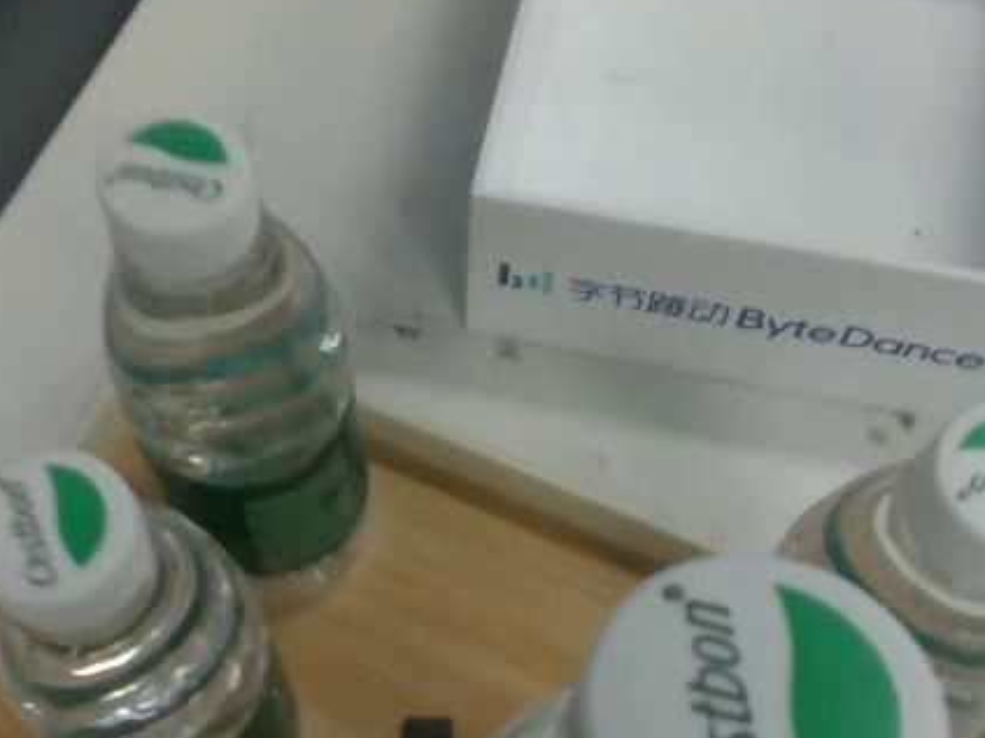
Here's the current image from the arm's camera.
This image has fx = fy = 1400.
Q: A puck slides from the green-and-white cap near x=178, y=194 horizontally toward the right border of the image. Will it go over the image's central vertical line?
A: yes
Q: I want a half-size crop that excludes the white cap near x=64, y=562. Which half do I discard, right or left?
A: left
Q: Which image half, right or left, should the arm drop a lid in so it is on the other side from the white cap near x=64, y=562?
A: right
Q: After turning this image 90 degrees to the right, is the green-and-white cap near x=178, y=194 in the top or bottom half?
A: top
